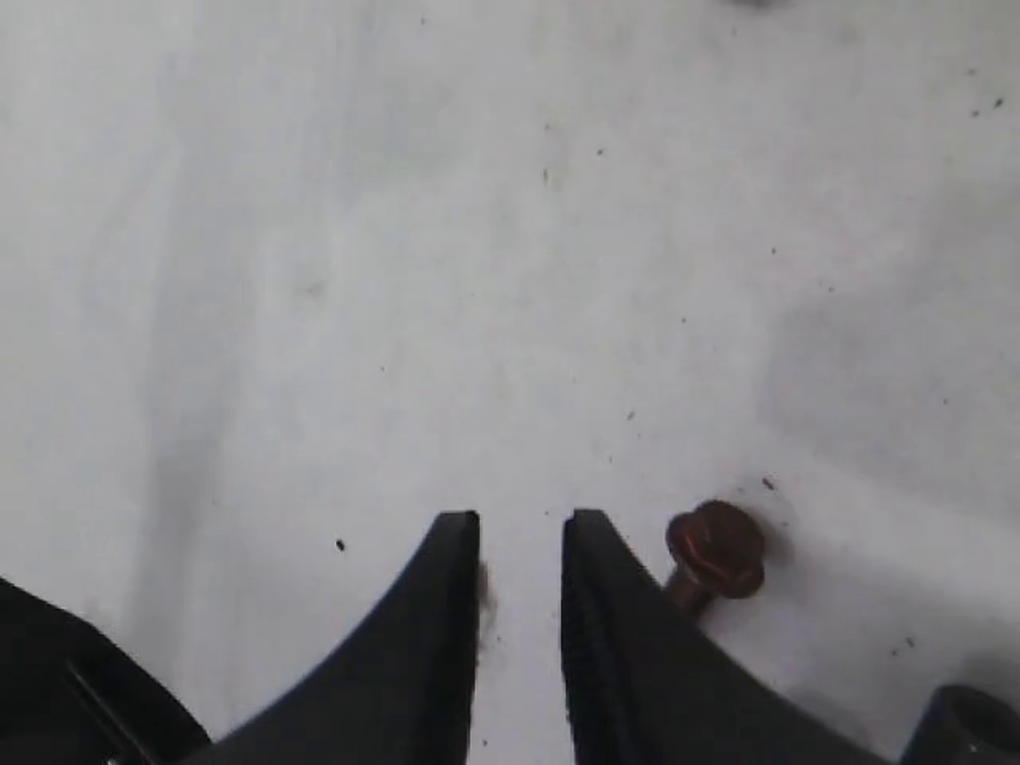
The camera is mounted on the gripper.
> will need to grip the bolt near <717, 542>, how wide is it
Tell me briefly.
Best guess: 1.6 cm.
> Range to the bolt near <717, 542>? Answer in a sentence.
I'd estimate 14.9 cm.
